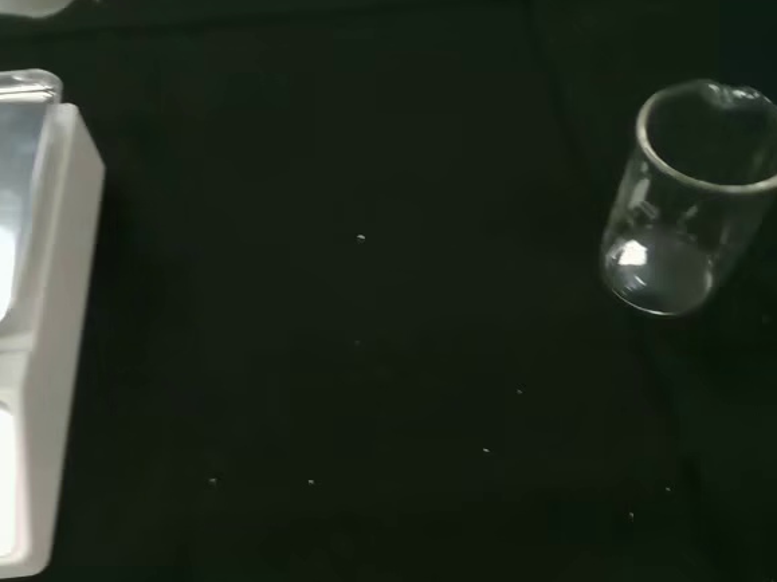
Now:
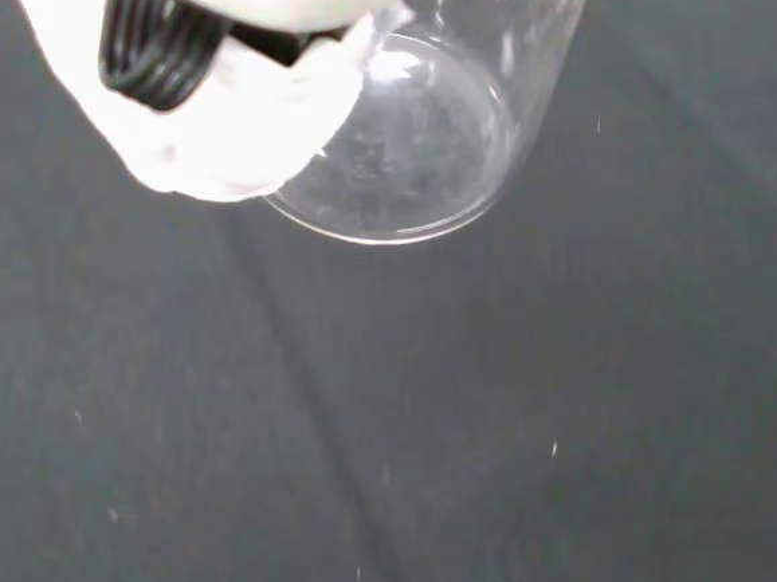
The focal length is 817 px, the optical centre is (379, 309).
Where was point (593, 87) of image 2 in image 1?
out of view
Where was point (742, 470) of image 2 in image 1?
out of view
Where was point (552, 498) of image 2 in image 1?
[763, 342]
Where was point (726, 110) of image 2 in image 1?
out of view
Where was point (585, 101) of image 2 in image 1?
out of view
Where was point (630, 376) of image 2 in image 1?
out of view
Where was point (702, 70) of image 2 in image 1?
out of view
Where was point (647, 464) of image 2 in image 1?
out of view
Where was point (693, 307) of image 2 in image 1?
out of view
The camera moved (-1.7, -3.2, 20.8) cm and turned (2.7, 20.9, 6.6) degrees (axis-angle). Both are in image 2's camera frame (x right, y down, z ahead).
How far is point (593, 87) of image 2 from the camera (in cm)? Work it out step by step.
Same point in image 1: out of view, so can't triangulate
Depth by eye ~ 37.6 cm
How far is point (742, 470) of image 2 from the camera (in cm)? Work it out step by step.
Same point in image 1: out of view, so can't triangulate
Depth by eye ~ 26.4 cm
